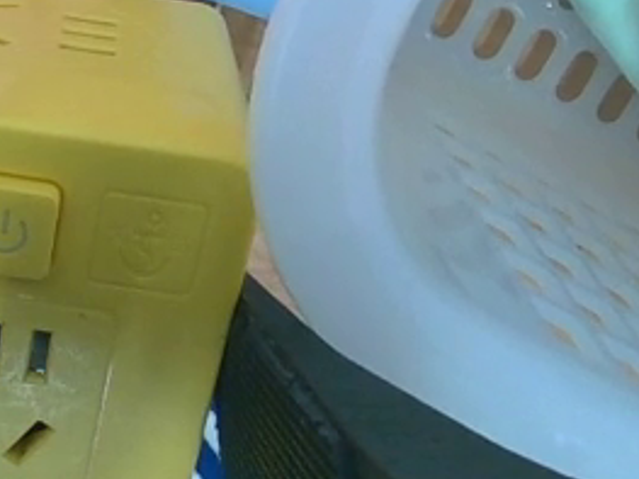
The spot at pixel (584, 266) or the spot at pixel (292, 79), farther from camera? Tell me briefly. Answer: It would be the spot at pixel (584, 266).
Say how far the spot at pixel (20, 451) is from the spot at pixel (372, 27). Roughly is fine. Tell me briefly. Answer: It's about 7 centimeters.
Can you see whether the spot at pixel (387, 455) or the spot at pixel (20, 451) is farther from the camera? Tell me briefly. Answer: My answer is the spot at pixel (20, 451).
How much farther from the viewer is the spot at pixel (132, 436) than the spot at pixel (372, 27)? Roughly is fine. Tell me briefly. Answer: 2 centimeters, approximately.
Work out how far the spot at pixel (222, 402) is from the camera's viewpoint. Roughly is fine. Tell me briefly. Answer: Estimated at 13 centimeters.
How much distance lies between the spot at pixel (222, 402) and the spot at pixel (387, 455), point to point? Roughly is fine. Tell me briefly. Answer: ~5 centimeters
